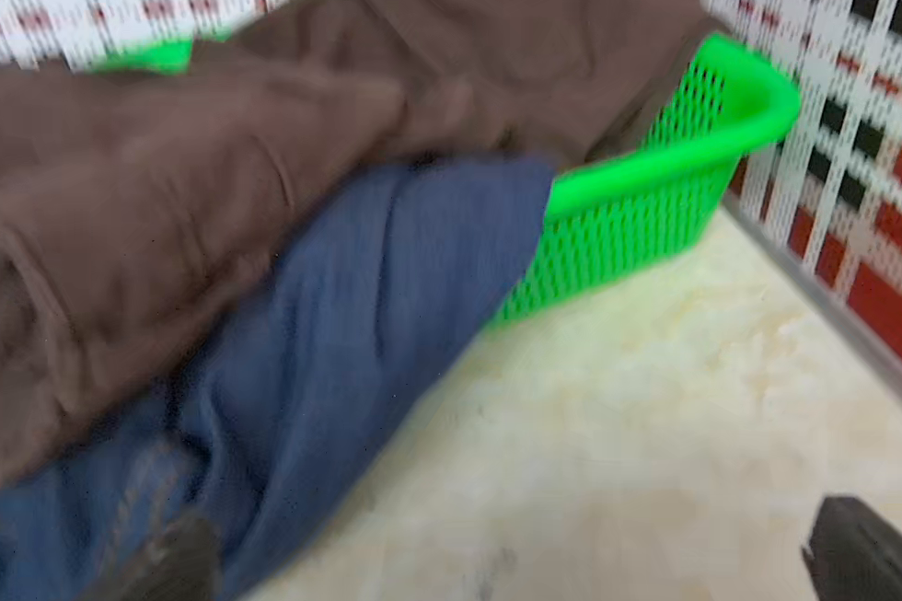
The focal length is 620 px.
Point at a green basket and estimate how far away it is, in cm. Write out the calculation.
Pixel: (629, 210)
Endpoints: (507, 320), (777, 70)
Apparent span = sqrt((777 - 507)^2 + (320 - 70)^2) = 368 px
Actual span ≈ 19.4 cm
Depth = focal length * actual span / apparent span = 620 * 19.4 / 368 = 32.7 cm
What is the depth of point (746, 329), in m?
0.338
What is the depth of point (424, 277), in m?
0.223
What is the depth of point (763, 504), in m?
0.257
